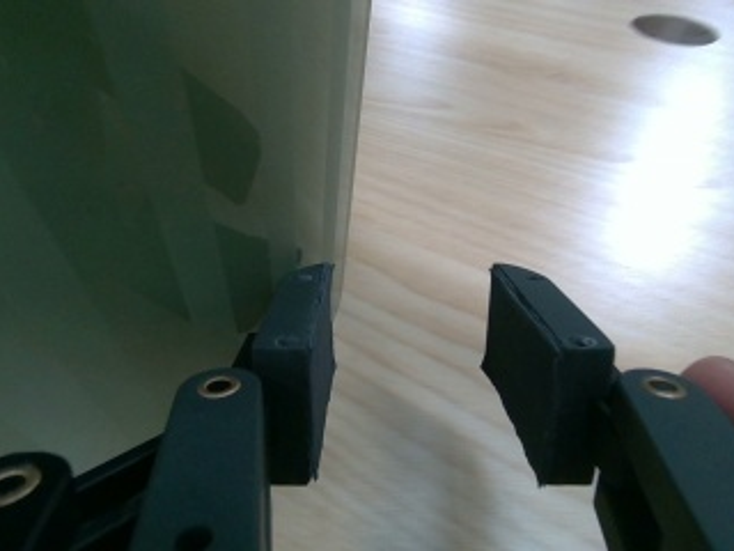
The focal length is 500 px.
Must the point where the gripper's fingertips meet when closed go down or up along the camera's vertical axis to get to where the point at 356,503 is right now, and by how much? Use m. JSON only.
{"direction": "down", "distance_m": 0.046}

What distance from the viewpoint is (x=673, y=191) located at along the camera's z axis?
195 mm

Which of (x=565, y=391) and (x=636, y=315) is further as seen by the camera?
(x=636, y=315)

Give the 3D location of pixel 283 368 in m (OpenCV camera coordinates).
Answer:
(-0.012, 0.014, 0.075)

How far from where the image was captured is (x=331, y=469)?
120 mm

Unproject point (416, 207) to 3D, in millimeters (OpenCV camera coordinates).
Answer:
(18, -25, 186)

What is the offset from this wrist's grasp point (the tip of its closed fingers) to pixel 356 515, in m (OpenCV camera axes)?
(-0.012, 0.048, 0.000)

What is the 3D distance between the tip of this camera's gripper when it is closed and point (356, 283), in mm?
50

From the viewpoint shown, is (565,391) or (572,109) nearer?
(565,391)

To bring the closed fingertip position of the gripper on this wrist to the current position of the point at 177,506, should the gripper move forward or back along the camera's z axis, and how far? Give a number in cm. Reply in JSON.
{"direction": "back", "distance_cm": 5.9}

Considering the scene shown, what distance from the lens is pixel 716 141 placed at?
0.220m

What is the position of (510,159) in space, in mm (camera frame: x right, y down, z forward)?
(60, -49, 208)

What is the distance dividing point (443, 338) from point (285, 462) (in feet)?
0.250

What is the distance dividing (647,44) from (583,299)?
219 mm

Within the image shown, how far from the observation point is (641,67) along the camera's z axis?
0.269 metres

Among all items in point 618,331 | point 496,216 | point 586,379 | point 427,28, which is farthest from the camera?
point 427,28

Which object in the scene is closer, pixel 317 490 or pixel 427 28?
pixel 317 490

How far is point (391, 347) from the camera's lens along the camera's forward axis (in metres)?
0.144

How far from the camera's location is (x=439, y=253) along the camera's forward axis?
0.170 metres

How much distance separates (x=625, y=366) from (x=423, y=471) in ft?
0.217

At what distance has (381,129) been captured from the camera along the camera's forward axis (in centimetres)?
22.3

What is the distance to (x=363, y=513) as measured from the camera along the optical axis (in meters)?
0.113

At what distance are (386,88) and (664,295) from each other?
16.1cm

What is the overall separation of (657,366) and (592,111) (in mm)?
145

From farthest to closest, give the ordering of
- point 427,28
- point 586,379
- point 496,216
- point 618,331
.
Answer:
point 427,28, point 496,216, point 618,331, point 586,379

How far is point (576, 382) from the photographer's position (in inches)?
2.92

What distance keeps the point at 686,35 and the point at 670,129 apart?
0.123m
